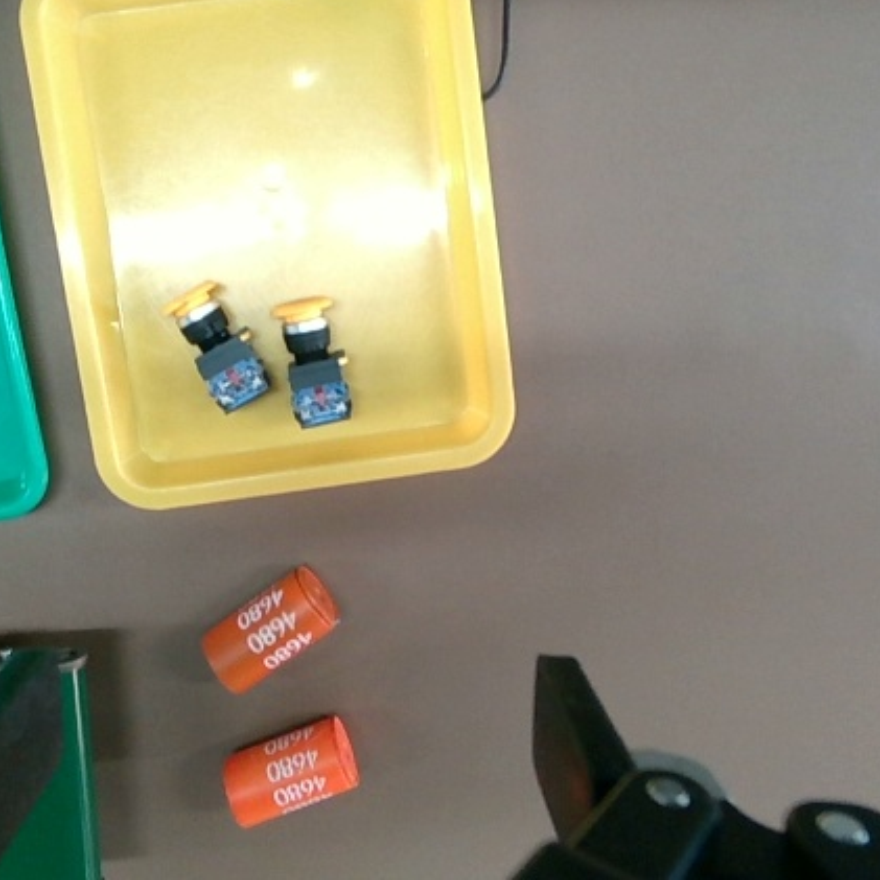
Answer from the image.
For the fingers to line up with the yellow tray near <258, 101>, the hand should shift five centimetres left.
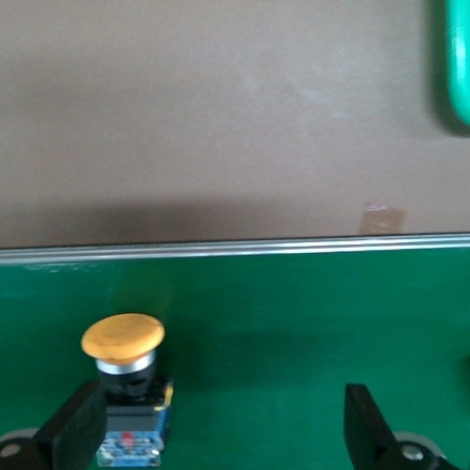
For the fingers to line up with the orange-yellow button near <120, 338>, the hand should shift six centimetres left.
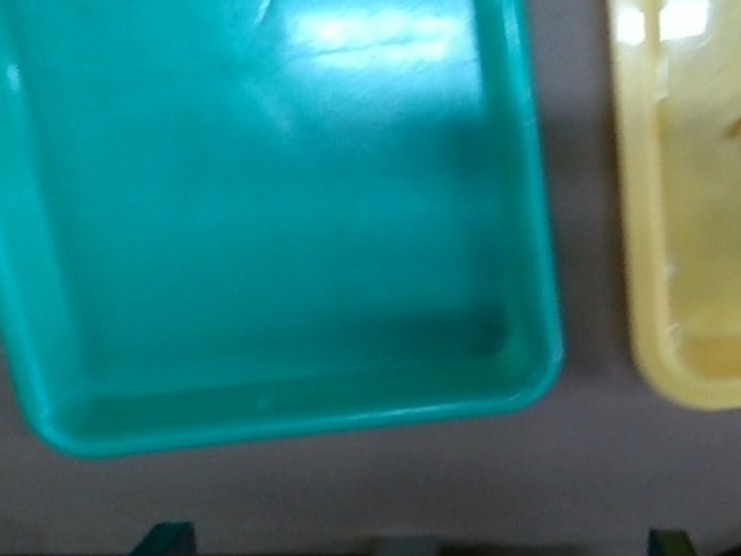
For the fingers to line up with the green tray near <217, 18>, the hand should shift ten centimetres left.
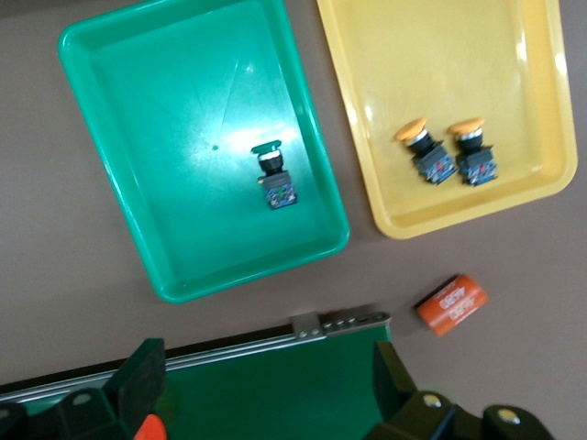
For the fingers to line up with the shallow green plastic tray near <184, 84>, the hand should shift twelve centimetres left.
